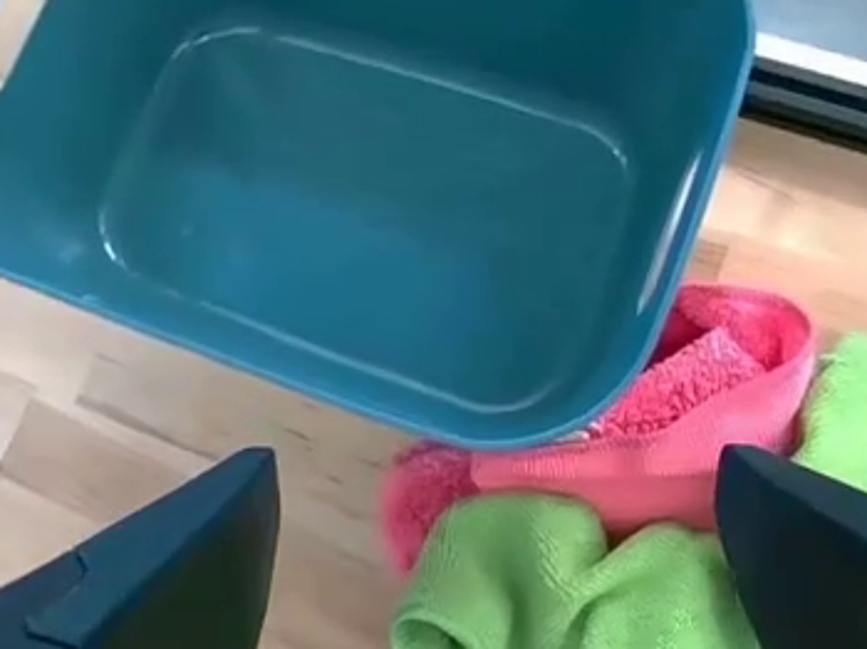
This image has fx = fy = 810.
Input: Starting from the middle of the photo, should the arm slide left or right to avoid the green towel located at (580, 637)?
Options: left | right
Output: left
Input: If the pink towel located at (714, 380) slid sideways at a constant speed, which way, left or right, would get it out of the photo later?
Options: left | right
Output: left
